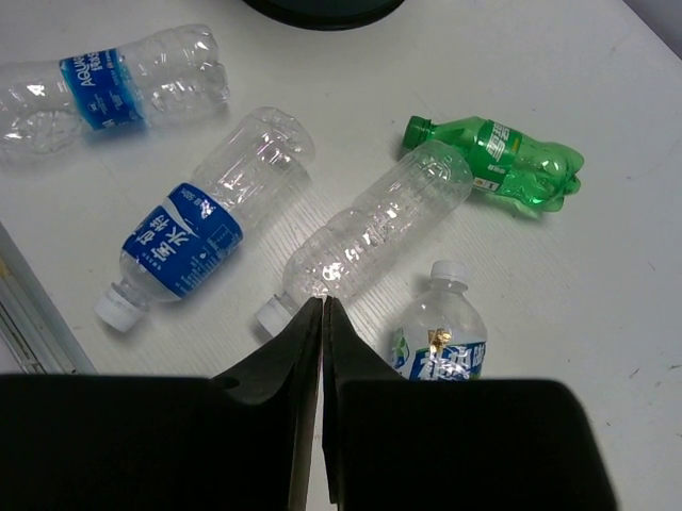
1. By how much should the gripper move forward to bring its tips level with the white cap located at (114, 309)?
about 7.7 centimetres
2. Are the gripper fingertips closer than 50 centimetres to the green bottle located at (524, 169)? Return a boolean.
true
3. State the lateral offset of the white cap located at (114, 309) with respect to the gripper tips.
left 15.5 centimetres
